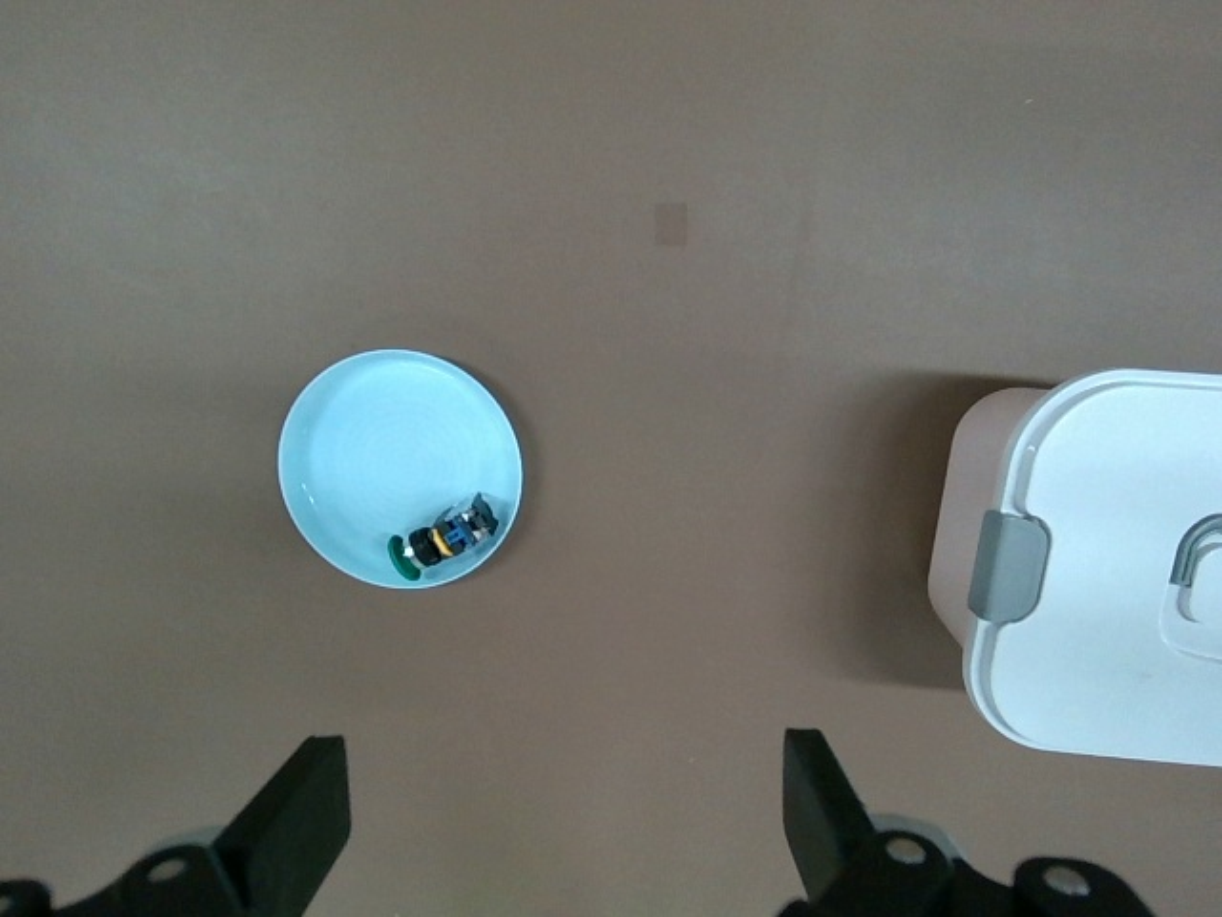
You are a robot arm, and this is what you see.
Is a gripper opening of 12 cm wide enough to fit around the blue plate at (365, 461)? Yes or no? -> No
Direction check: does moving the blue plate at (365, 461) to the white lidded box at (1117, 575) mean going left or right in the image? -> right
